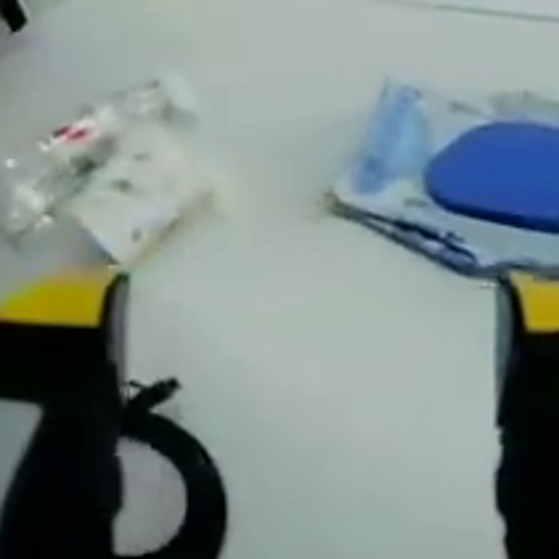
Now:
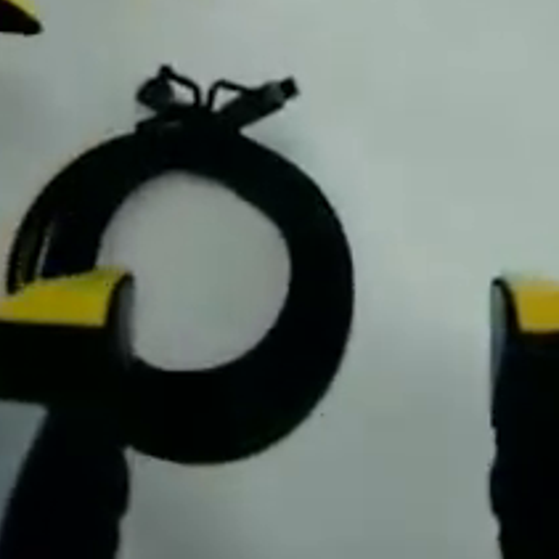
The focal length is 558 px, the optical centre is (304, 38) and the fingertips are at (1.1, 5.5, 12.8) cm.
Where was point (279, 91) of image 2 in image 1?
[168, 386]
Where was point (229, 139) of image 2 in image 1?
[139, 413]
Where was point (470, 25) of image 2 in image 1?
[313, 314]
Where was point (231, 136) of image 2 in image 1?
[141, 412]
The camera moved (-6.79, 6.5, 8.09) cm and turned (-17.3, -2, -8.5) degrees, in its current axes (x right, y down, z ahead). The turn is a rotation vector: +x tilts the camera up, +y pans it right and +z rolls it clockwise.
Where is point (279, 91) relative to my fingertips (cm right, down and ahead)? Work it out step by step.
In image 1: (168, 386)
Lens distortion: too large to triangulate
Depth by eye ≈ 18.1 cm
Right of the camera = (x - centre x) · depth / focal length = (279 - 304) · 18.1 / 558 = -0.8 cm
Down from the camera = (y - centre y) · depth / focal length = (91 - 38) · 18.1 / 558 = 1.7 cm
Offset = (right, down, depth) - fingertips = (-0.8, 1.7, 18.1) - (1.1, 5.5, 12.8) = (-1.9, -3.8, 5.3) cm
Between the fingers? no
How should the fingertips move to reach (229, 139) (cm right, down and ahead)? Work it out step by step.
In image 1: (139, 413)
Lens distortion: too large to triangulate
Depth by eye ≈ 18.2 cm
Right of the camera = (x - centre x) · depth / focal length = (229 - 304) · 18.2 / 558 = -2.4 cm
Down from the camera = (y - centre y) · depth / focal length = (139 - 38) · 18.2 / 558 = 3.3 cm
Offset = (right, down, depth) - fingertips = (-2.4, 3.3, 18.2) - (1.1, 5.5, 12.8) = (-3.5, -2.2, 5.4) cm
Between the fingers? no
